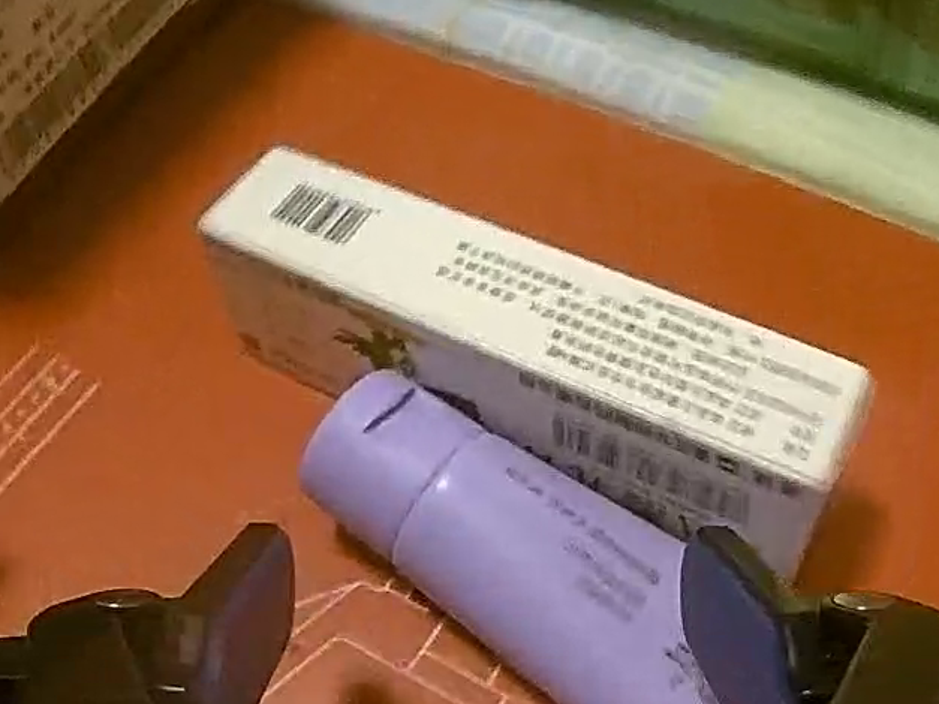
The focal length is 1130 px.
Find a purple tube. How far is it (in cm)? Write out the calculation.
Location: (550, 572)
Endpoints: (509, 665), (631, 515)
Size in the image = sqrt((631 - 509)^2 + (665 - 515)^2) = 193 px
True size: about 3.2 cm
Distance = focal length * true size / size in the image = 1130 * 3.2 / 193 = 18.7 cm
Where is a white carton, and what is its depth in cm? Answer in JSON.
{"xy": [683, 411], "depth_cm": 17.9}
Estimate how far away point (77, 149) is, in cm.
28.1
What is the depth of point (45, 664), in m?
0.08
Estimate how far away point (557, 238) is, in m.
0.26
